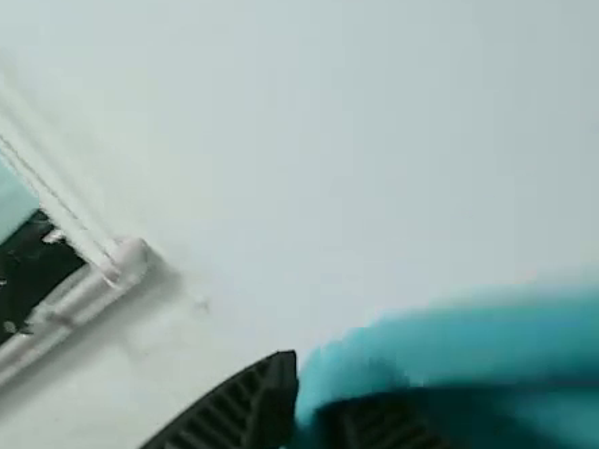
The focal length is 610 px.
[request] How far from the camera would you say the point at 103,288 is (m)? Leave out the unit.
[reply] 0.590
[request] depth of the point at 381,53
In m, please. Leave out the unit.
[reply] 0.486
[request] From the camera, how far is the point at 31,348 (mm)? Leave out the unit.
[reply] 644
